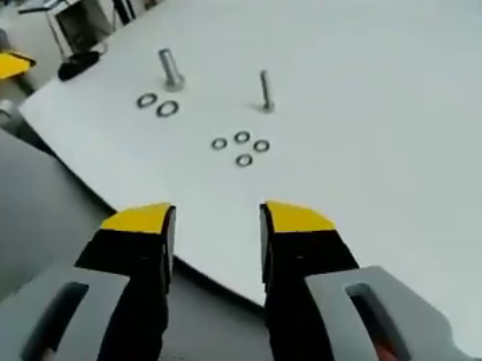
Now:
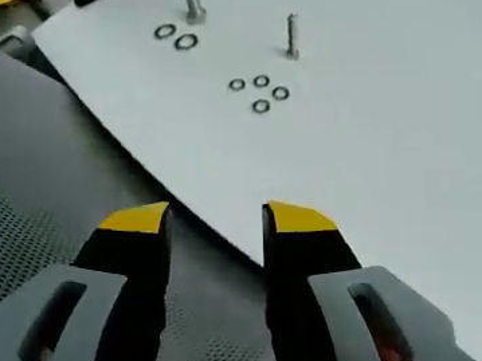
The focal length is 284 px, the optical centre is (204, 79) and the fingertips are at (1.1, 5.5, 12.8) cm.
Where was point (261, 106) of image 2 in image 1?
[244, 160]
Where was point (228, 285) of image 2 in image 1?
[229, 327]
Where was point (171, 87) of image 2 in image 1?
[156, 152]
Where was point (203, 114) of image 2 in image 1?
[189, 174]
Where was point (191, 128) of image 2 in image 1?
[178, 187]
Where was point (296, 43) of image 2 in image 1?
[271, 97]
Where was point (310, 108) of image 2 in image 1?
[291, 153]
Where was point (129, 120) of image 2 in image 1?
[118, 187]
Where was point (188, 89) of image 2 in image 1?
[172, 152]
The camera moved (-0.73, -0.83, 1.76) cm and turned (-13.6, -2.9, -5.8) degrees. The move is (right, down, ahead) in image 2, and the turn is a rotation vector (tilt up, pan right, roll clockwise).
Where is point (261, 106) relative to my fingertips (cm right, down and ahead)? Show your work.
Same point in image 1: (244, 160)
Lens distortion: too large to triangulate
Depth ≈ 30.4 cm
Right of the camera = (x - centre x) · depth / focal length = (261 - 204) · 30.4 / 284 = 6.1 cm
Down from the camera = (y - centre y) · depth / focal length = (106 - 79) · 30.4 / 284 = 2.9 cm
From the fingertips = (right, down, depth) - fingertips = (6.1, 2.9, 30.4) - (1.1, 5.5, 12.8) = (5.0, -2.6, 17.6) cm
Between the fingers? no
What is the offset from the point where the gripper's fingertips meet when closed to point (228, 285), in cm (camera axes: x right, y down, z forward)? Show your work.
Same point in image 1: (229, 327)
Lens distortion: too large to triangulate
Depth ≈ 19.1 cm
Right of the camera ≈ 2.0 cm
Down from the camera ≈ 17.2 cm
From the fingertips = (right, down, depth) - fingertips = (2.0, 17.2, 19.1) - (1.1, 5.5, 12.8) = (0.9, 11.7, 6.3) cm
Between the fingers? no
